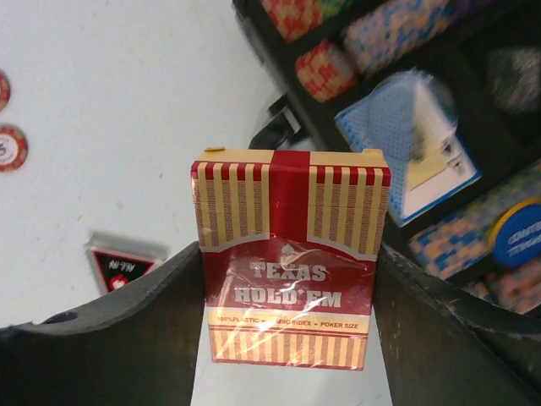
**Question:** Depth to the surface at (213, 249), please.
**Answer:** 128 mm

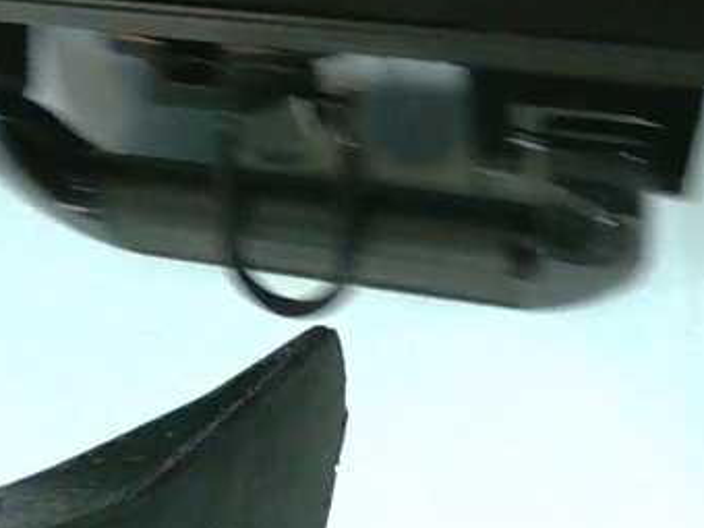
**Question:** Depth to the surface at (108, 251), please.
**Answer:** 234 mm

